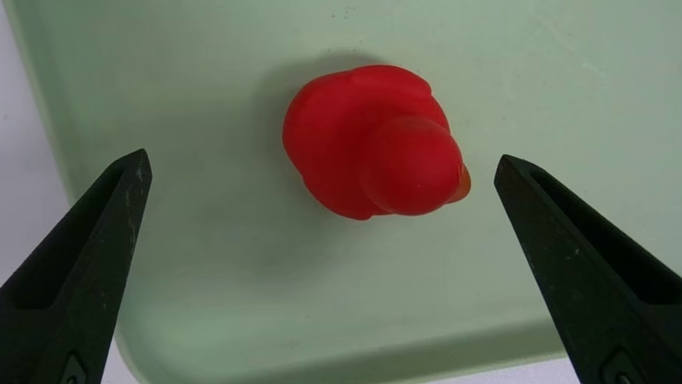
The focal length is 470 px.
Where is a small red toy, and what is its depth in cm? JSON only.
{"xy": [376, 143], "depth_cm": 11.9}
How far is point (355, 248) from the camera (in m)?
0.16
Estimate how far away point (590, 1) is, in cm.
14.5
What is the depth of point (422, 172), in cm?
11.5
